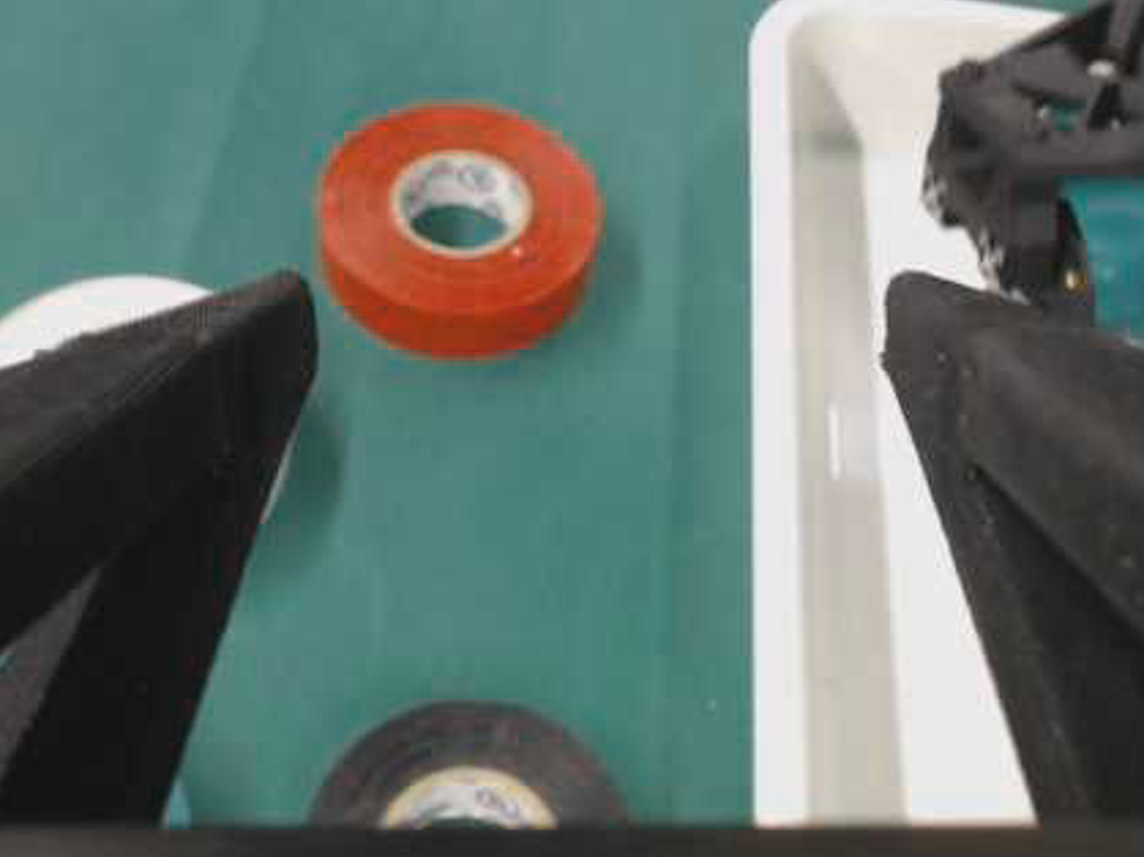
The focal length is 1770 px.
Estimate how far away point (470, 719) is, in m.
0.363
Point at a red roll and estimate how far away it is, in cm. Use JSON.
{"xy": [446, 301], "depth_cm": 43.2}
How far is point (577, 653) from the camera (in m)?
0.396
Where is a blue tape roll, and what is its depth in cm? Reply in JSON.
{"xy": [1120, 211], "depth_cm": 32.9}
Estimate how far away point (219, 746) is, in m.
0.369
